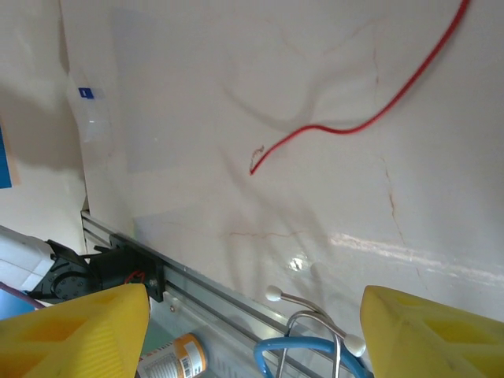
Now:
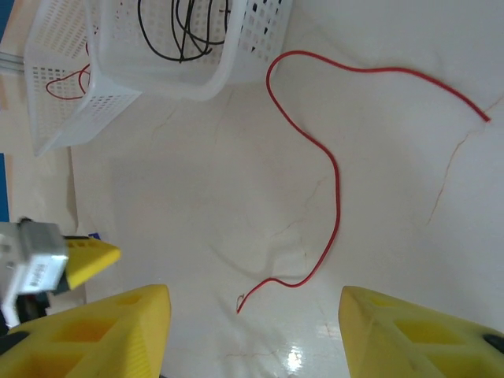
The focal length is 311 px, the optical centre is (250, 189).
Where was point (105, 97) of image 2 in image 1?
out of view
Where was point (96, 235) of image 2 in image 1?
[88, 90]
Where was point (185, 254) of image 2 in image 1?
[188, 103]
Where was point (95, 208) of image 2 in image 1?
[87, 56]
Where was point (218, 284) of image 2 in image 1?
[228, 141]
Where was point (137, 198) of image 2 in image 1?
[132, 32]
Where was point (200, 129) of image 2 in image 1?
out of view
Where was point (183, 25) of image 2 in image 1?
out of view
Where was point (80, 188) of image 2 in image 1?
[71, 33]
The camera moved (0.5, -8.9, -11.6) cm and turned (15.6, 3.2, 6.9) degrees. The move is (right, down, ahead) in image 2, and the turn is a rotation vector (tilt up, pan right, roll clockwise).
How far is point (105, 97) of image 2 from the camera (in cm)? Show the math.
Match in image 1: out of view, so can't triangulate
Depth by eye ≈ 46.4 cm
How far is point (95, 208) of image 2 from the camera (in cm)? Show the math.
Match in image 1: (87, 56)
Lens distortion: small
Corrected for the turn = (87, 56) rotated by (-15.6, -3.2, -6.9) degrees = (66, 165)
Shift in y = 165 - 208 = -43 px
Pixels from centre = 165 - 189 = -24 px
Depth = (focal length · move down - pixels from centre · move ahead) / shift = (311 · (-8.9) - (-24) · (-11.6)) / (-43) = (-2767.9 - 278.4) / (-43) = -3046.3 / (-43) = 70.8 cm
